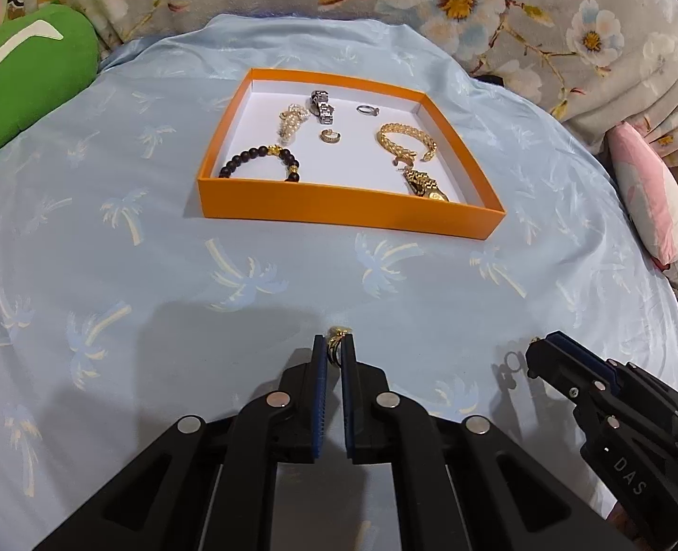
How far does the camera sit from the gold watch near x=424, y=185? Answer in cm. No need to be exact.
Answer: 20 cm
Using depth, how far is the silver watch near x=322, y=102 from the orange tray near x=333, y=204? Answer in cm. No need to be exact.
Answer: 16 cm
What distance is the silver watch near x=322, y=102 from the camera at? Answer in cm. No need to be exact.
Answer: 25 cm
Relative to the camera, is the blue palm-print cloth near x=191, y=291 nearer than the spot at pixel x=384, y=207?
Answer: yep
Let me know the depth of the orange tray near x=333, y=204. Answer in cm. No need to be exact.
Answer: 17 cm
